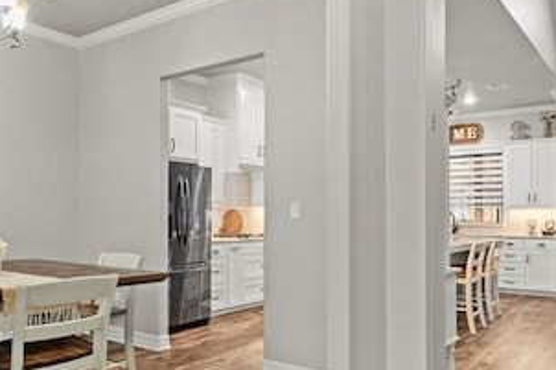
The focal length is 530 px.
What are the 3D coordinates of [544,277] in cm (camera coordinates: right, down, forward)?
(365, 127, 708)

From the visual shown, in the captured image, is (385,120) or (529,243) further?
(529,243)

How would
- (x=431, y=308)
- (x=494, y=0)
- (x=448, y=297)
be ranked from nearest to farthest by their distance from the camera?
1. (x=431, y=308)
2. (x=448, y=297)
3. (x=494, y=0)

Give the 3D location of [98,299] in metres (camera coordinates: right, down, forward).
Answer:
(-0.76, 0.49, 2.23)

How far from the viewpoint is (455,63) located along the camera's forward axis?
5762 millimetres

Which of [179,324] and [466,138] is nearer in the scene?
[179,324]

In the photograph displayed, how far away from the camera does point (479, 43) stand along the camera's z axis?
5.01 meters

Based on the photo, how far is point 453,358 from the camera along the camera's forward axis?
3.75 m

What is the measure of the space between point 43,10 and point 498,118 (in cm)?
639

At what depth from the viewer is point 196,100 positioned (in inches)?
259

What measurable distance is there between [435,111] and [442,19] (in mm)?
481

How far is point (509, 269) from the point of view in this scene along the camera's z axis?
741cm

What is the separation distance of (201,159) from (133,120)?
130cm

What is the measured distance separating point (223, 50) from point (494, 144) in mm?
5394

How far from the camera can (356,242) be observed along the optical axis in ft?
7.12

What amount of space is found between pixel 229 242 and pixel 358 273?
12.4 feet

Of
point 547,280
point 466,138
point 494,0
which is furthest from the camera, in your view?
point 466,138

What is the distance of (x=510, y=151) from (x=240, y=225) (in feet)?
13.7

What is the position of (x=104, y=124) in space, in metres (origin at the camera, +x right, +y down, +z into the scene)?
(-1.60, -0.55, 5.00)

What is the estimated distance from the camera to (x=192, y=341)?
4648mm

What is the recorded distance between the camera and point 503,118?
8031 mm

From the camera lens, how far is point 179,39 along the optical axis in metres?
4.46

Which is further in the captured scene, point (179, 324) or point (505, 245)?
point (505, 245)
